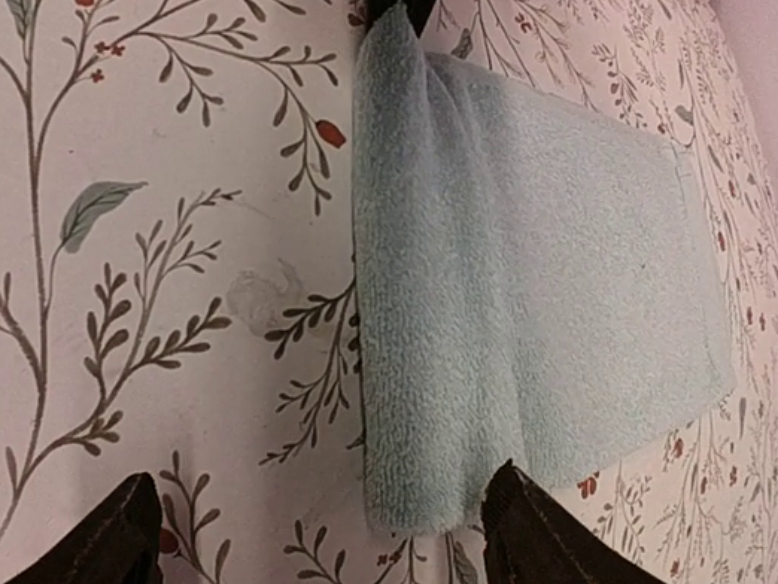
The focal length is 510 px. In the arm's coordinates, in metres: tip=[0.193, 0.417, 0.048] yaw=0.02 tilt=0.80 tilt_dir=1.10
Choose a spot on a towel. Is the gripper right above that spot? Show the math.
Towel: at (541, 301)
Spot straight below the gripper: (256, 465)
Error right in the image ≈ 0.109 m
Error up in the image ≈ 0.047 m
Image right, in the arm's axes = (cos(yaw), sin(yaw)) = (cos(0.02), sin(0.02)) = (1.000, 0.020)
Image up, in the arm's axes = (-sin(yaw), cos(yaw)) = (-0.020, 1.000)
Move = error right × image right + error up × image up = 0.109 × (1.000, 0.020) + 0.047 × (-0.020, 1.000) = (0.108, 0.049) m
Target = tip + move = (0.193, 0.417) + (0.108, 0.049) = (0.301, 0.466) m
Distance to move = √(0.108² + 0.049²) = 0.119 m
Lined up (within 0.02 m)? 0.119 ≥ 0.02, so no
